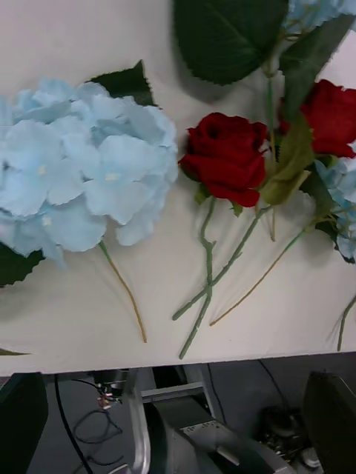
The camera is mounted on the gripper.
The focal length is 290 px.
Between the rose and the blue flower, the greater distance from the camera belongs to the rose.
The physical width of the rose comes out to 0.078 m.
